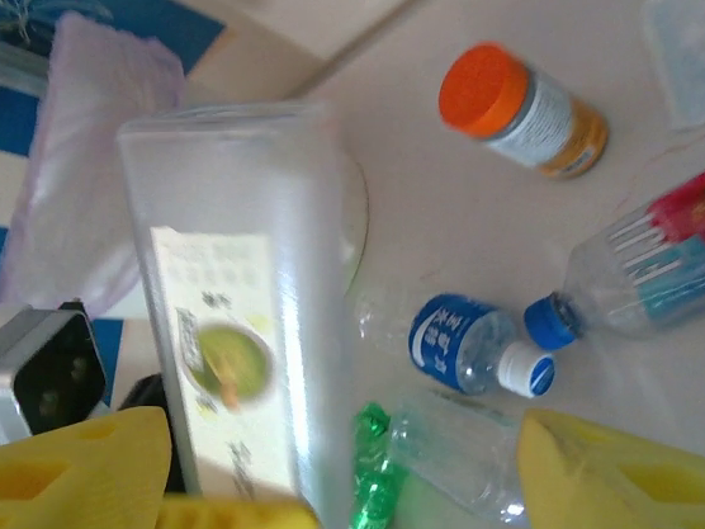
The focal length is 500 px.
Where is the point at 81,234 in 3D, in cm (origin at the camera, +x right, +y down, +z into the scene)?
(-19.2, -2.2, 34.6)

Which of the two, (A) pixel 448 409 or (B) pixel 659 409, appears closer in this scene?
(B) pixel 659 409

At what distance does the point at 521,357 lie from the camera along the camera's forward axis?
30.3 centimetres

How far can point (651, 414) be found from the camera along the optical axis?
0.282 m

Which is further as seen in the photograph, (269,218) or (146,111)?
(146,111)

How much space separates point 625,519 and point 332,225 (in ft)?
0.321

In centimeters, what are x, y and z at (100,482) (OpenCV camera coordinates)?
(-3.5, 3.0, 6.9)

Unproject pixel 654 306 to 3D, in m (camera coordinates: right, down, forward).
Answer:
(0.149, 0.021, 0.249)

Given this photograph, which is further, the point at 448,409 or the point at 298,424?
the point at 448,409

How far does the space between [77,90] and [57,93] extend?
0.045 ft

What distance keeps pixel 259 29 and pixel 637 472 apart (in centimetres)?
66.1

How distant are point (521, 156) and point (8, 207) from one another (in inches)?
27.55

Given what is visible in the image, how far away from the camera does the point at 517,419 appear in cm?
33.4

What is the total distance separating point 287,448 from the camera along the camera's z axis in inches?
6.05

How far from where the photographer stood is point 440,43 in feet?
1.582

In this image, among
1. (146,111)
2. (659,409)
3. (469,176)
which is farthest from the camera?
(469,176)

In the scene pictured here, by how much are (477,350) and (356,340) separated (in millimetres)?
195

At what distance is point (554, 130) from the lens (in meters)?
0.298

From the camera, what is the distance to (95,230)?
0.348 m

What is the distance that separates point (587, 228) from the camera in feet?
1.083

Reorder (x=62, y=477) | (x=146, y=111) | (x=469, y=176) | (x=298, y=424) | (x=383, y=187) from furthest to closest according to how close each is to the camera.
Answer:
(x=383, y=187) → (x=469, y=176) → (x=146, y=111) → (x=298, y=424) → (x=62, y=477)

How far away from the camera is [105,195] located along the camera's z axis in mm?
344
